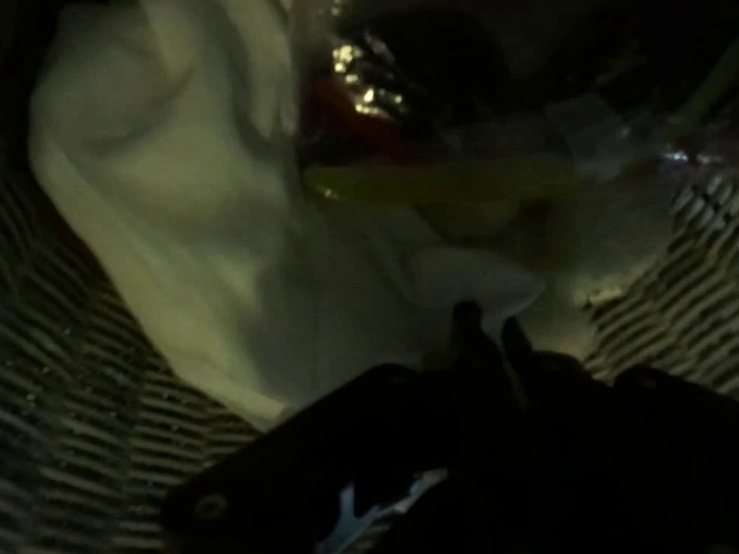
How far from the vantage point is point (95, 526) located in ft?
0.601

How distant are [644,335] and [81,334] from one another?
216mm

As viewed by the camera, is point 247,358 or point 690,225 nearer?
point 247,358

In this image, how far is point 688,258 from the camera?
0.705 ft

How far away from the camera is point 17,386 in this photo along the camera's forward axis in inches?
6.69

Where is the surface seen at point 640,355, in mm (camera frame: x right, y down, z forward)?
(112, 32, 231)

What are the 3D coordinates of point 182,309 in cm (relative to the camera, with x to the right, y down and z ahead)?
(-5.2, 0.9, 15.9)

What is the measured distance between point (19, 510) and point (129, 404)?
0.173 ft

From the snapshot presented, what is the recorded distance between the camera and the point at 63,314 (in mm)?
190

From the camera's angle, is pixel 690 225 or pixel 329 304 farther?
pixel 690 225

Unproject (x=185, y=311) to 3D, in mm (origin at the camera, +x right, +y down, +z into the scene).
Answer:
(-52, 10, 159)

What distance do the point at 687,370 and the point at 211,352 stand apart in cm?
17.7

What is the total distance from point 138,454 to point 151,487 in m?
0.013

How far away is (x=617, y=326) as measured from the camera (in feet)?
0.787

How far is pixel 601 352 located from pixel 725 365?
0.050 metres

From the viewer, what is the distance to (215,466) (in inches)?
3.75

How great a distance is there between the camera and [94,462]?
189mm

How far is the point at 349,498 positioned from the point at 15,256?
128 mm

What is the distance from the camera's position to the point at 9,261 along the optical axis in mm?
168

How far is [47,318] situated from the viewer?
183 mm
